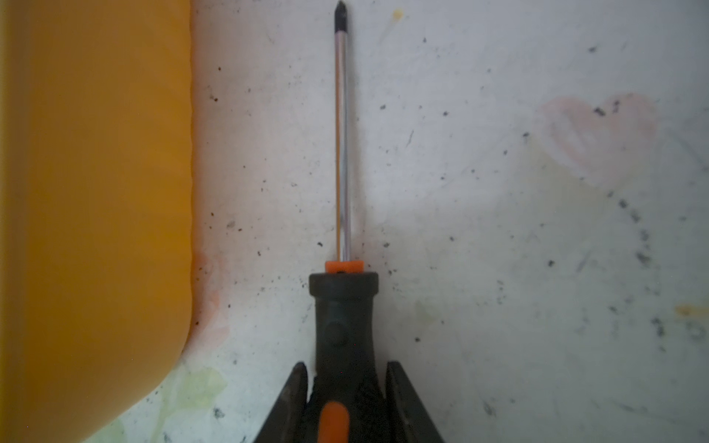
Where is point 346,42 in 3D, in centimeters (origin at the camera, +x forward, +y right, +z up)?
(10.6, -0.1, 7.5)

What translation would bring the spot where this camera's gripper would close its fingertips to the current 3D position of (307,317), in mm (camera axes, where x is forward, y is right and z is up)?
(9, -16, 16)

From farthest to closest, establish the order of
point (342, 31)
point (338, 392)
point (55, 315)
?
point (342, 31), point (338, 392), point (55, 315)

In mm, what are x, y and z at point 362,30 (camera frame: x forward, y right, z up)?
(105, 6, 79)

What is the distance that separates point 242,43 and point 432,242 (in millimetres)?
119

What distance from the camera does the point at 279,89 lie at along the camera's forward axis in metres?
0.110

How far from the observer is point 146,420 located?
118 millimetres

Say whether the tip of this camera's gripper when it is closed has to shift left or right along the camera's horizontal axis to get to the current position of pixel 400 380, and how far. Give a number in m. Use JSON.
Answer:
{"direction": "right", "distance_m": 0.018}

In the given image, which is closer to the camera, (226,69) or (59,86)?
(59,86)

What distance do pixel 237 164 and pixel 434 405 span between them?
12.4 centimetres

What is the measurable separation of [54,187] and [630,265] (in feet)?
0.575

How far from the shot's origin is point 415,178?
99 millimetres

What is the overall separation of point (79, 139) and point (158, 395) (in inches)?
4.30

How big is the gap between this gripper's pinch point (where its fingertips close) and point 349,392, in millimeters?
15

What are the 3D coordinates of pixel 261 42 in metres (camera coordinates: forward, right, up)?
(0.112, -0.039, 0.079)

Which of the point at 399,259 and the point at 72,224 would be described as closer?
the point at 72,224

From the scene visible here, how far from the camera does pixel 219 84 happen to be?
0.377 feet

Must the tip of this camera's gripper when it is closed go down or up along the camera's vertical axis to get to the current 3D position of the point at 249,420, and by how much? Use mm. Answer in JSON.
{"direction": "down", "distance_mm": 27}

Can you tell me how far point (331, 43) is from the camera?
107mm

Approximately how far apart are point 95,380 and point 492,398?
12.7 cm

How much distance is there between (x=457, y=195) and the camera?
0.097 metres

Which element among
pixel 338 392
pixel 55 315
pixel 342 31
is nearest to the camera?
pixel 55 315

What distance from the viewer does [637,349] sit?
0.283 feet

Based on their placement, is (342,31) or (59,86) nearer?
(59,86)

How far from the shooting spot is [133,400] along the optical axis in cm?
8.8

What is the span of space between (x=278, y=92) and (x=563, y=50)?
0.372 ft

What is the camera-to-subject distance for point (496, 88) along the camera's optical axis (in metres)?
0.096
